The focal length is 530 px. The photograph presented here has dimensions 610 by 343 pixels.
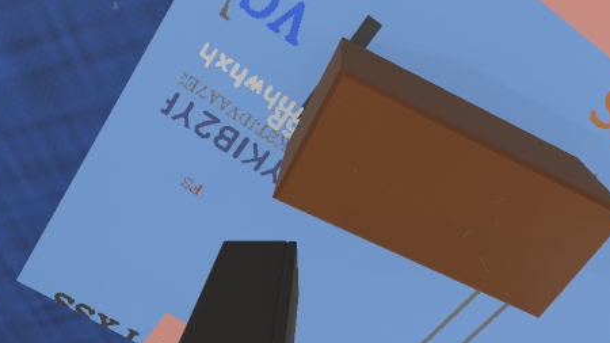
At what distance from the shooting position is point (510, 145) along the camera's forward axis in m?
0.096

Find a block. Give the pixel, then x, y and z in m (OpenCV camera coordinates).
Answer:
(443, 182), at (0.025, 0.002, 0.093)

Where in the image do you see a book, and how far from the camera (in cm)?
(488,27), 10.6 cm

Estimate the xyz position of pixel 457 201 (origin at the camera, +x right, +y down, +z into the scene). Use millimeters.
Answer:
(28, 5, 95)

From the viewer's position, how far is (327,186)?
0.313ft

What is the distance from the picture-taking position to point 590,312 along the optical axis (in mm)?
136

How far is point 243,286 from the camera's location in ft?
0.230

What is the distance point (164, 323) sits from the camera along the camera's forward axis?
0.147 metres

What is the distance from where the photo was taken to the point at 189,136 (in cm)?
12.2

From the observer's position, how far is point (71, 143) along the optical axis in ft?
0.467

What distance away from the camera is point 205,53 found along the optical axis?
113 millimetres

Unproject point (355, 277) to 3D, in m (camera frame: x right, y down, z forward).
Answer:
(0.013, 0.027, 0.136)
